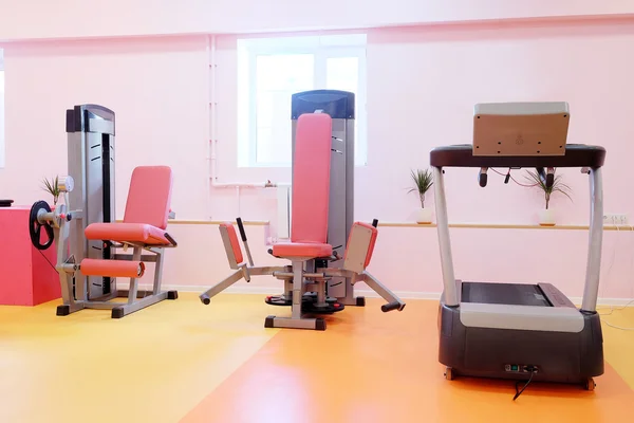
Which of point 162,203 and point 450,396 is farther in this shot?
point 162,203

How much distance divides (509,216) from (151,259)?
3.18m

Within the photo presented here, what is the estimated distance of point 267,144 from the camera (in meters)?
5.71

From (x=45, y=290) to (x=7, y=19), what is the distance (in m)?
2.91

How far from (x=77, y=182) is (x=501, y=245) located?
3556 mm

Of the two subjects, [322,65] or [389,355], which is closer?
[389,355]

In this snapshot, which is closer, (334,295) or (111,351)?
(111,351)

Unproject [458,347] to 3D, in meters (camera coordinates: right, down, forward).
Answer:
(0.66, 0.63, 2.59)

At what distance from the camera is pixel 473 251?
4844 millimetres

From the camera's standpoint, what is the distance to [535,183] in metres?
4.98

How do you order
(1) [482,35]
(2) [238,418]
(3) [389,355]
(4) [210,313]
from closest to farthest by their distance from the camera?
(2) [238,418] < (3) [389,355] < (4) [210,313] < (1) [482,35]

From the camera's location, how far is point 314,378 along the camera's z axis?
106 inches

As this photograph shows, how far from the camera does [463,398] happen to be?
7.97 ft

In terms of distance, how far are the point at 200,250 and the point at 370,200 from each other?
1.67 m

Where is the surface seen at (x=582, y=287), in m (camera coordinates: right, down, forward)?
(2.23, 0.64, 4.66)

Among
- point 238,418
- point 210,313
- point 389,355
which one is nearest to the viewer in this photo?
point 238,418

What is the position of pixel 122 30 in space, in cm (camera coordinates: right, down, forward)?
(-193, -179, 547)

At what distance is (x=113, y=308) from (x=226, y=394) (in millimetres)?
2047

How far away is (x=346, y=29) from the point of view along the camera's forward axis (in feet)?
17.4

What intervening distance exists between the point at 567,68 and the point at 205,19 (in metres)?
3.40

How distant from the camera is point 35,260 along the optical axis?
14.9 ft

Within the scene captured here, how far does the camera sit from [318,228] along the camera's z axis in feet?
13.4

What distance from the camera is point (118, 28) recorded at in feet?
18.0
